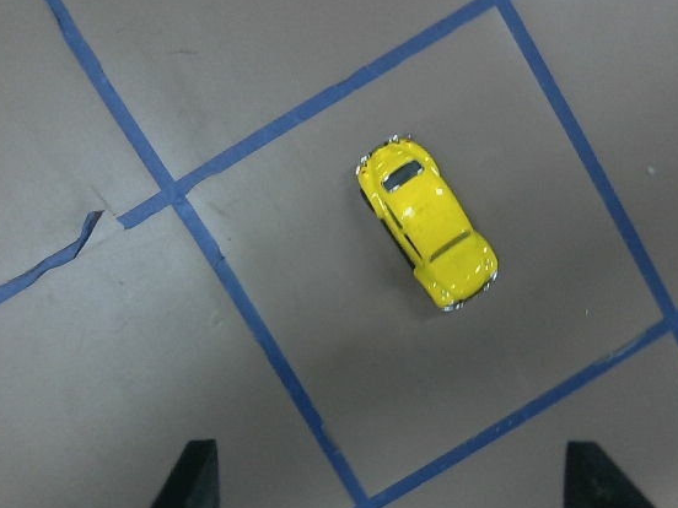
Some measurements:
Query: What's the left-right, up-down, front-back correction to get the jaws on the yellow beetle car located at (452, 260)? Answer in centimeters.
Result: 5.2 cm to the right, then 3.3 cm up, then 17.6 cm forward
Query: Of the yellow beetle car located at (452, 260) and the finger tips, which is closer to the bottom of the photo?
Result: the finger tips
